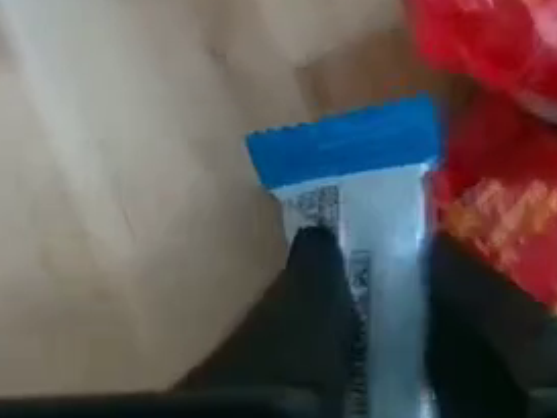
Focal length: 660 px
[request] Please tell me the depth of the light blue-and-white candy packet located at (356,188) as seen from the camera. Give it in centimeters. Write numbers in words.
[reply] ten centimetres
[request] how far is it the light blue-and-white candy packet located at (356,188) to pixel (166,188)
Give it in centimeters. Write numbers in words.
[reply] three centimetres
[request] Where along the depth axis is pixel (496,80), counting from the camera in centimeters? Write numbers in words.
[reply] ten centimetres
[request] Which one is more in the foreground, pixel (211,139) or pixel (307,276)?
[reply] pixel (307,276)
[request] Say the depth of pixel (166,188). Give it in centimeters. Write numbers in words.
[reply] twelve centimetres
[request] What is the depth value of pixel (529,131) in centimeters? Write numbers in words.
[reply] eleven centimetres
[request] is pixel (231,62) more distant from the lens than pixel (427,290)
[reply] yes
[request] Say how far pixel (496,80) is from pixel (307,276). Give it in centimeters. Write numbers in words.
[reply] five centimetres
